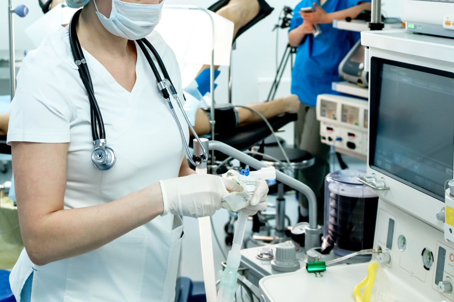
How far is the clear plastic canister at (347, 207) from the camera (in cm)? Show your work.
Edge pixels: (351, 169), (347, 254)
Real size ≈ 22.7 cm
Apparent size = √((351 − 347)² + (254 − 169)²) = 85 px
Focal length ≈ 520 px
Depth = focal length × real size ÷ apparent size = 520 × 22.7 ÷ 85 = 138.9 cm
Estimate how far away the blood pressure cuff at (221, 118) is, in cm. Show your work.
Edge pixels: (202, 110), (236, 110)
Real size ≈ 15.1 cm
Apparent size = 236 − 202 = 34 px
Depth = focal length × real size ÷ apparent size = 520 × 15.1 ÷ 34 = 230.9 cm
